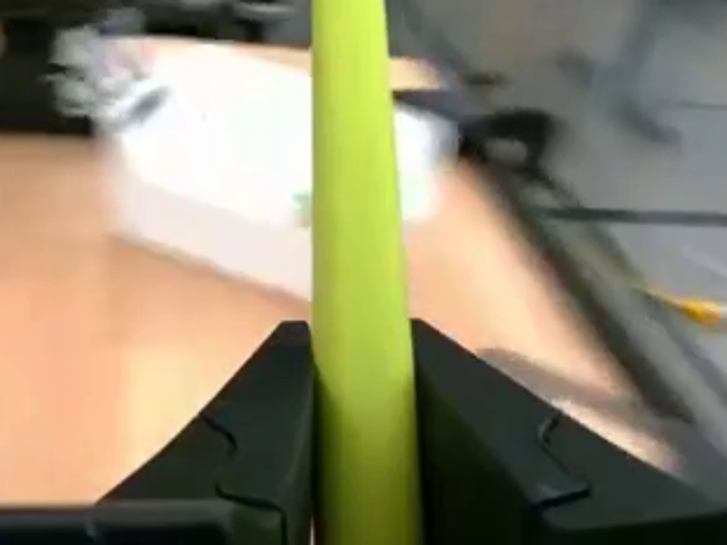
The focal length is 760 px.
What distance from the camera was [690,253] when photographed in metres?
2.335

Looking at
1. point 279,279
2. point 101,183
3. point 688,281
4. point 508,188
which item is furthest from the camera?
point 688,281

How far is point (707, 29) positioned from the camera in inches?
158.82

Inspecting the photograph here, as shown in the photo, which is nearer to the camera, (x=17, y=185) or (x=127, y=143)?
(x=127, y=143)

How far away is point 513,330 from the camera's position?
498mm

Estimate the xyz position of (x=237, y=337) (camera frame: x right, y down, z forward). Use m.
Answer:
(-0.073, 0.037, 0.427)

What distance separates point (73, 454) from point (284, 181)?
0.881 feet

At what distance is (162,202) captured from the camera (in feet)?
1.434

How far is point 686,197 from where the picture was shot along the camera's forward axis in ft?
8.542

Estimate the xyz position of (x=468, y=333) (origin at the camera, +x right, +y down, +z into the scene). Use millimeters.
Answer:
(63, 37, 484)

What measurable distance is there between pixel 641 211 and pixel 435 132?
2.115 meters

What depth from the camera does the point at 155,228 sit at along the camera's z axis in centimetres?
45.4

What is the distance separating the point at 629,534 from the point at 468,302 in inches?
18.14

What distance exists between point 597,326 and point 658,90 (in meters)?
3.081

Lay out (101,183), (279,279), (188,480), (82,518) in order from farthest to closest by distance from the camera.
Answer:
(101,183) > (279,279) > (188,480) > (82,518)

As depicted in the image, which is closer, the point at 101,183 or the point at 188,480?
the point at 188,480

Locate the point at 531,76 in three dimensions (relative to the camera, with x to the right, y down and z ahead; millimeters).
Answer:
(671, -800, 3110)

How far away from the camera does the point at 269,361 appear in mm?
90

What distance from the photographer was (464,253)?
0.548 m

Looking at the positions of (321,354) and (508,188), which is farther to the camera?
(508,188)

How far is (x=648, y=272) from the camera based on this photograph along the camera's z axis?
219.7cm

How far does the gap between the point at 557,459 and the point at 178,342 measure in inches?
14.40
